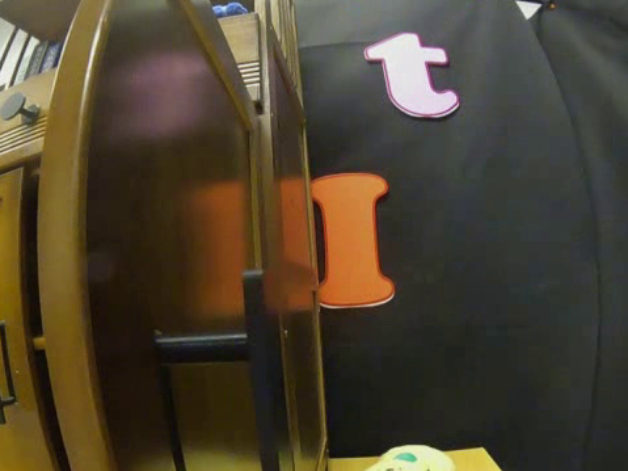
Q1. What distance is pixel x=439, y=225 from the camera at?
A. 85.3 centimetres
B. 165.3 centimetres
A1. A

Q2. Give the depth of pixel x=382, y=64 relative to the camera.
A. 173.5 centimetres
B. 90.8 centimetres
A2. B

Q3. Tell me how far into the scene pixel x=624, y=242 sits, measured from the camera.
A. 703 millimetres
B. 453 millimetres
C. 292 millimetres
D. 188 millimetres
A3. A

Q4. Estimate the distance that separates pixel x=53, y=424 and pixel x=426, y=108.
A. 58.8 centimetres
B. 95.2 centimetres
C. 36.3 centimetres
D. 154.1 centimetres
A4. B

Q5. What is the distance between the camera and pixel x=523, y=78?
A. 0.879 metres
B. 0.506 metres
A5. A

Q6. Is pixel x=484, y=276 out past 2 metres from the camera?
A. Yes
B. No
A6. B

